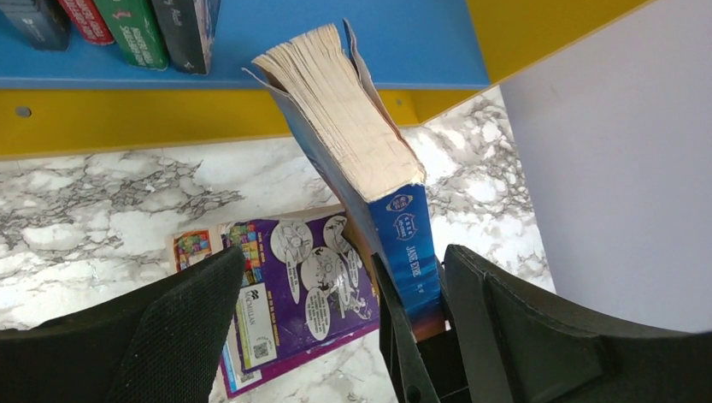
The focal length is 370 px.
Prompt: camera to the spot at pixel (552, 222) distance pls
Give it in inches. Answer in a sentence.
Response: The camera is separated from the spot at pixel (552, 222) by 28.9 in.

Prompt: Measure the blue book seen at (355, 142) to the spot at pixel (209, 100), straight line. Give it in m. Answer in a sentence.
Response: From the blue book seen at (355, 142) to the spot at pixel (209, 100) it is 0.302 m.

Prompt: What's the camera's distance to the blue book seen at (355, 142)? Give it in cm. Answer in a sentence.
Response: From where the picture was taken, the blue book seen at (355, 142) is about 15.4 cm away.

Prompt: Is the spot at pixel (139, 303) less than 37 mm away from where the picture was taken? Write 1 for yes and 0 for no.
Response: 0

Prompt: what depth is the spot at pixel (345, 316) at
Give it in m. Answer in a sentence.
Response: From the viewpoint of this photo, the spot at pixel (345, 316) is 0.369 m away.

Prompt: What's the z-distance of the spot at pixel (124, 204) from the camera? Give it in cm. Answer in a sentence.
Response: The spot at pixel (124, 204) appears at a camera distance of 34.5 cm.

